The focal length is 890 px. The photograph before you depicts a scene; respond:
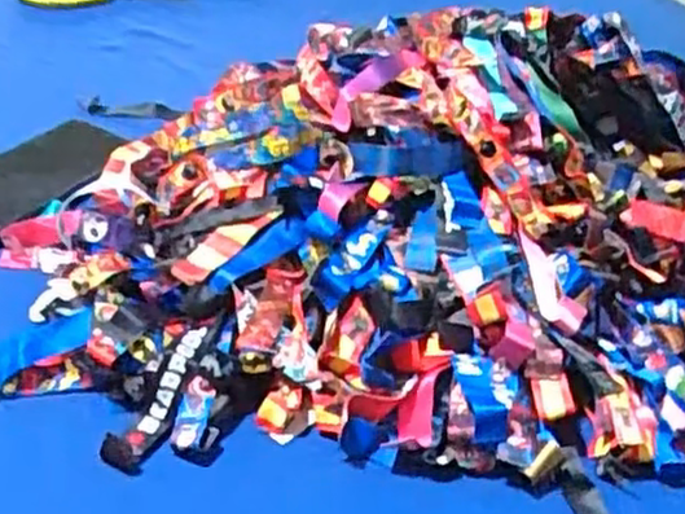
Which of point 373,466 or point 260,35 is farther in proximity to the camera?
point 260,35

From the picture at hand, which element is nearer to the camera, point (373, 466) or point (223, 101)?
point (373, 466)

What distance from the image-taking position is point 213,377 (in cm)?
51.0

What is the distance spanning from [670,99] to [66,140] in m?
0.514

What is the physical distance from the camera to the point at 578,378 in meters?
0.546

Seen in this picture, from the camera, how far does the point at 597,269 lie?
0.571 m

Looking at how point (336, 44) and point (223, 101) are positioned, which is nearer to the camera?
point (223, 101)

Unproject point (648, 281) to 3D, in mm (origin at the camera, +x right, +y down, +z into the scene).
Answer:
(212, 17, 602)

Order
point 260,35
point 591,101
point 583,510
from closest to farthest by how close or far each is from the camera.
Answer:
point 583,510, point 591,101, point 260,35

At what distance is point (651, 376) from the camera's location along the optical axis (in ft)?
1.784

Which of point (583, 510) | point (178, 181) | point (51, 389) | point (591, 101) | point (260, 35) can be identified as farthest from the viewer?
point (260, 35)

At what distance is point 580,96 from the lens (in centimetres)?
69.9

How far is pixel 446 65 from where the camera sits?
67.0cm

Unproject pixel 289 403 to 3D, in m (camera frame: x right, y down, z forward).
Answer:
(-0.030, 0.084, 0.513)

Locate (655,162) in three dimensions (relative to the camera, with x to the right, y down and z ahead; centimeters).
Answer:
(25.0, -7.5, 69.1)

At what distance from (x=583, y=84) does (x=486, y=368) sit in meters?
0.285

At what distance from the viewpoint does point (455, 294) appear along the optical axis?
1.762ft

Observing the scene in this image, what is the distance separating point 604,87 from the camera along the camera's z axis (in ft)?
2.265

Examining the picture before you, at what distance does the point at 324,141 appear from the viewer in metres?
0.623

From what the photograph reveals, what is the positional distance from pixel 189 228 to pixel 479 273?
0.192 meters

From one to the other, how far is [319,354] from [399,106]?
0.190 metres

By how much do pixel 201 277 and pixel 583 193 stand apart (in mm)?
275

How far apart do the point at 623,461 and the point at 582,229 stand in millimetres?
164
